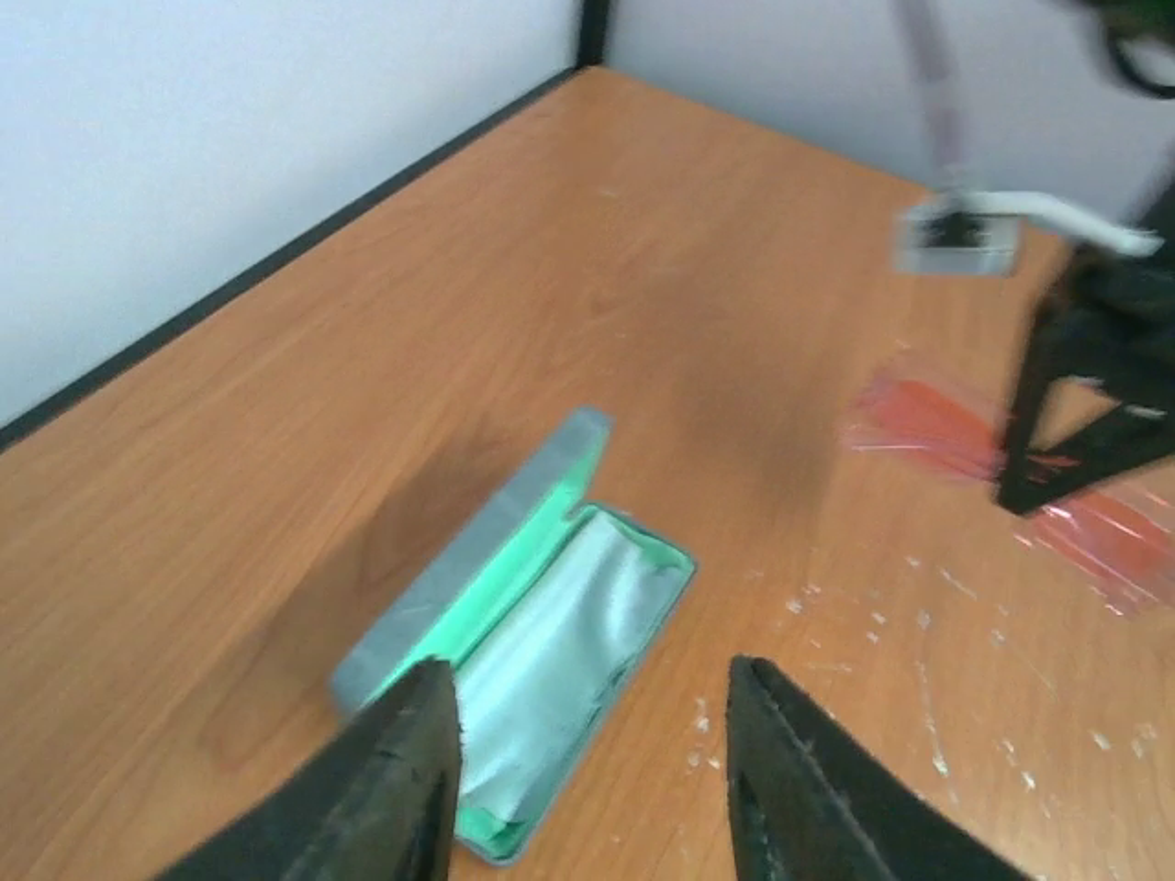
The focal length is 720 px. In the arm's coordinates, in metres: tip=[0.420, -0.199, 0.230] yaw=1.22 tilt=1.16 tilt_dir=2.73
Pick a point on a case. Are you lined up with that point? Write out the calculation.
Case: at (548, 597)
Spot straight below the gripper: below the image
Gap right in the image: about 0.005 m
Gap up in the image: about 0.129 m
Image right, in the arm's axes = (cos(yaw), sin(yaw)) = (cos(1.22), sin(1.22)) = (0.344, 0.939)
Image up, in the arm's axes = (-sin(yaw), cos(yaw)) = (-0.939, 0.344)
Move = gap right * image right + gap up * image up = 0.005 * (0.344, 0.939) + 0.129 * (-0.939, 0.344) = (-0.119, 0.049) m
New position = tip + move = (0.420, -0.199) + (-0.119, 0.049) = (0.301, -0.150) m
Distance to move = sqrt((-0.119)^2 + 0.049^2) = 0.129 m
Lined up (within 0.02 m)? 0.129 >= 0.02, so no
